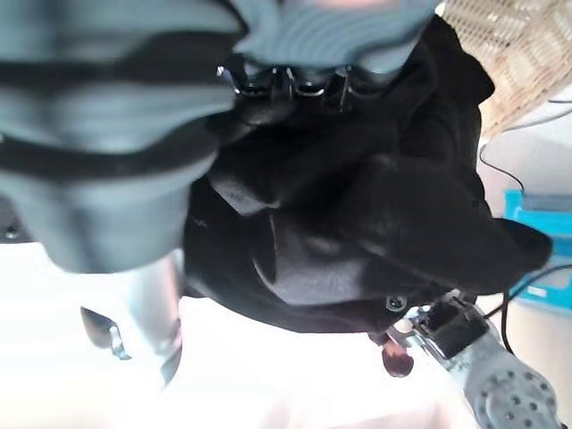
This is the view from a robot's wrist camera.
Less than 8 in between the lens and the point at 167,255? yes
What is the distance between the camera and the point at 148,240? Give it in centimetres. The point at 148,240 sits about 8.0 cm away.
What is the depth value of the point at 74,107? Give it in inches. I'd say 2.0 in.
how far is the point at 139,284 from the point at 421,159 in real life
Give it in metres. Estimated: 0.110 m.
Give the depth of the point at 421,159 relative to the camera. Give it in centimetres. It's roughly 10.8 cm from the lens.
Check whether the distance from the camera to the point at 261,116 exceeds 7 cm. yes
